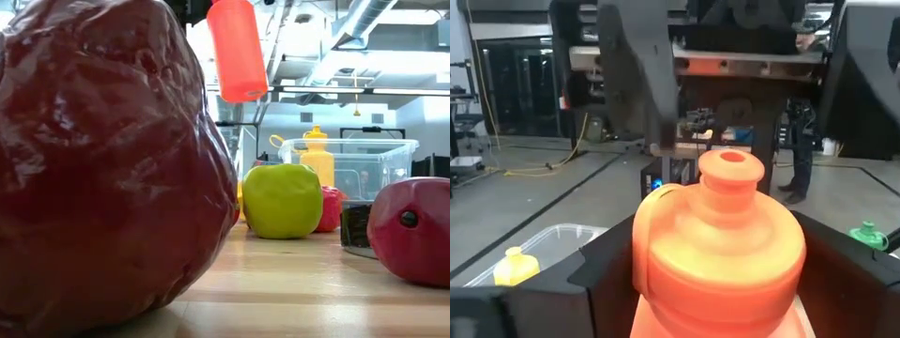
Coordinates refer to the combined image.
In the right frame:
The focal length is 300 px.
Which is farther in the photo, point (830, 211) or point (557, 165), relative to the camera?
point (557, 165)

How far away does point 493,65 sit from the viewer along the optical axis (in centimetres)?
460.9

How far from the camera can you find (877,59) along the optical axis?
0.357 ft

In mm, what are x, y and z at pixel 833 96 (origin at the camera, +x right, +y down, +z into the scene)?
(68, -31, 127)

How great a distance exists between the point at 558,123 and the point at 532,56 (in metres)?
1.013

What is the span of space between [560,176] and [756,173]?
411.9 centimetres

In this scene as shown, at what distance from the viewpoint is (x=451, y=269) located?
6.805 feet

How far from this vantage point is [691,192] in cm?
8.7

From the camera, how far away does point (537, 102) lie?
15.599ft

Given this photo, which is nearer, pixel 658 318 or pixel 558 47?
pixel 658 318

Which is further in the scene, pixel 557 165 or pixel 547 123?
pixel 547 123

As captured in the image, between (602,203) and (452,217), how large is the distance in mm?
1297

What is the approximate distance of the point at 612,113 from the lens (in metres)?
0.144

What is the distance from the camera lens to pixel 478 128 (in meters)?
4.569

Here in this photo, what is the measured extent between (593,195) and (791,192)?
2.141 meters

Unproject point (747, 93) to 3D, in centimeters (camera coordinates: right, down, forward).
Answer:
(3.9, -4.1, 16.2)

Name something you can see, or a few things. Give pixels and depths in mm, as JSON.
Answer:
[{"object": "bottle", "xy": [718, 246], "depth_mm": 76}]

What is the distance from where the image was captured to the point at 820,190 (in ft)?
11.420
